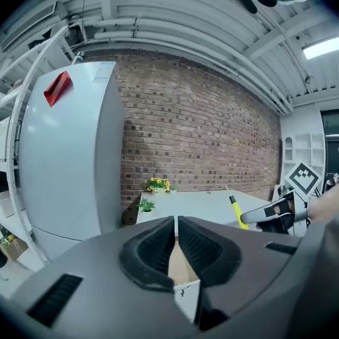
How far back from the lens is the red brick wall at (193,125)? Depth: 101.2 cm.
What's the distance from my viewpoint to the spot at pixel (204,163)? Approximately 108.6 cm.
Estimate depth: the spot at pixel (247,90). Somewhere near 117.7 cm.
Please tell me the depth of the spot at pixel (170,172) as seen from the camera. 100.3 cm.
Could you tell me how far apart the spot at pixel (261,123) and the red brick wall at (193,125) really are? Roughly 147.1 cm in a straight line.
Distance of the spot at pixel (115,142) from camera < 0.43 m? No.
